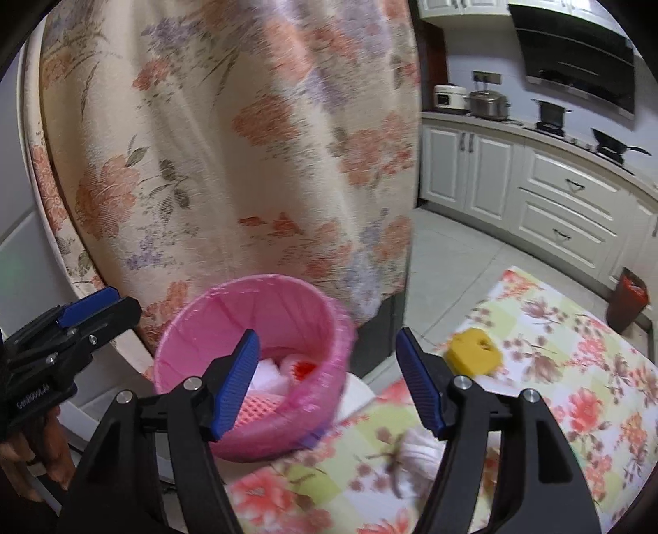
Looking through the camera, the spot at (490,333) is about 299 millimeters away.
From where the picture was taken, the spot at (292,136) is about 291 millimeters away.
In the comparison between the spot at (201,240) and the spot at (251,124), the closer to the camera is the spot at (251,124).
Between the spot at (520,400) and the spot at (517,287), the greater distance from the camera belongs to the spot at (517,287).
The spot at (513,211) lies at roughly 1256 millimeters from the camera.
